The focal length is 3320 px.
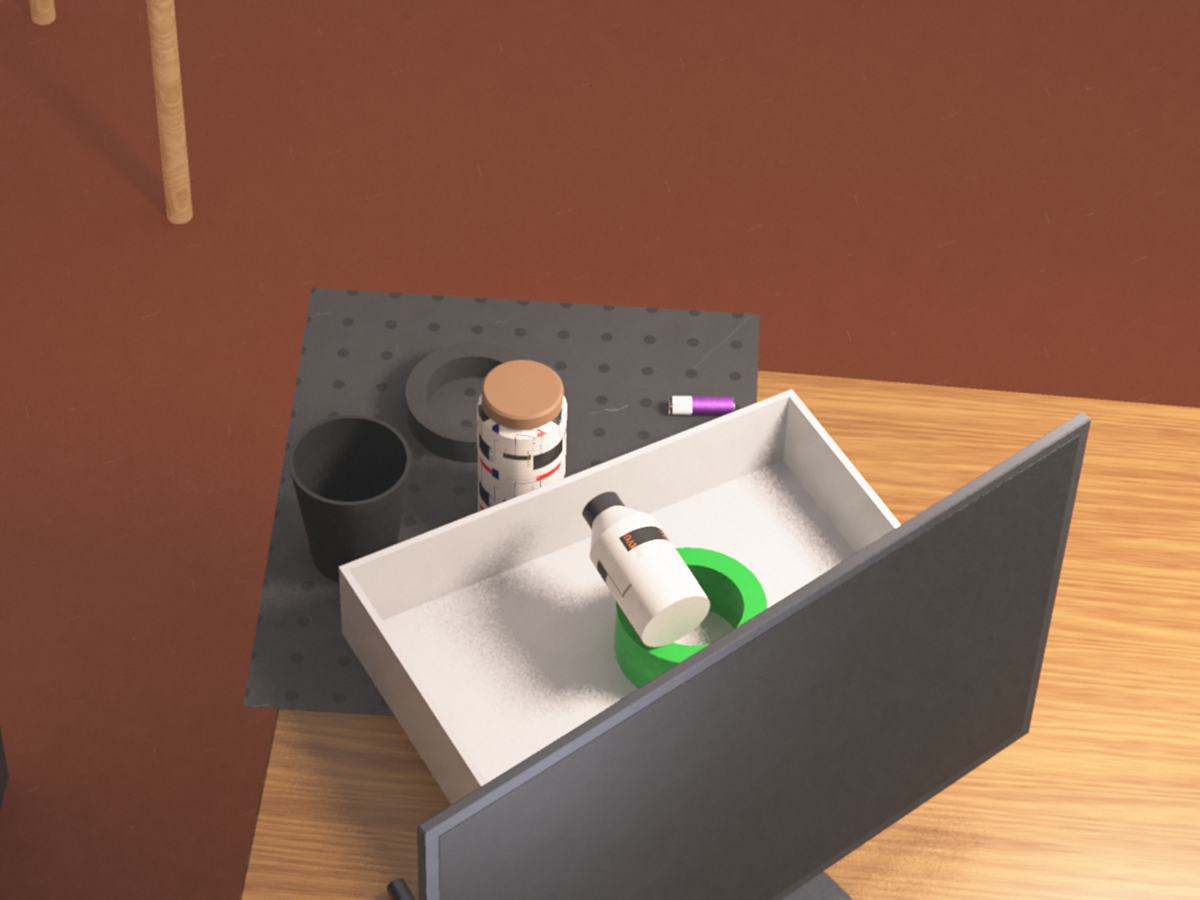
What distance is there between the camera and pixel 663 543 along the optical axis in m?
2.365

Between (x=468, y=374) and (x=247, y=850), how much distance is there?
27.06 inches

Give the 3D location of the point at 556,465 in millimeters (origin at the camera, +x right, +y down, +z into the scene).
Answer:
(-32, 11, 2450)

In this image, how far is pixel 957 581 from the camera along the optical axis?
2066mm

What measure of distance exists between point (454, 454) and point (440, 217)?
1.161 m

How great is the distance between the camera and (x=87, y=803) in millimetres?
3130

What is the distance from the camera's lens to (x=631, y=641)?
237.9 cm

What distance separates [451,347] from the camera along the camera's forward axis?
260.5 centimetres

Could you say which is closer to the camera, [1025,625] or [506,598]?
[1025,625]

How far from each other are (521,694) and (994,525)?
47.8cm

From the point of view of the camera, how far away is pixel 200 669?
324.2 centimetres

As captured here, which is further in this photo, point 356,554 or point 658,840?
point 356,554

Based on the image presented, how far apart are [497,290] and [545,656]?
1226 millimetres

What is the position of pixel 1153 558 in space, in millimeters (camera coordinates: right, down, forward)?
(418, 82, 2510)

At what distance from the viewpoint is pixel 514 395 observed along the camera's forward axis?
7.911 ft

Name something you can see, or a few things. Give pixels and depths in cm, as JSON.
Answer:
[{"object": "battery", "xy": [701, 405], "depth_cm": 258.6}, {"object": "cup", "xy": [349, 488], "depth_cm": 248.6}]

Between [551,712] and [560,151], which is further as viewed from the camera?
[560,151]

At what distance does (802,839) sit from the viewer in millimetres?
2149
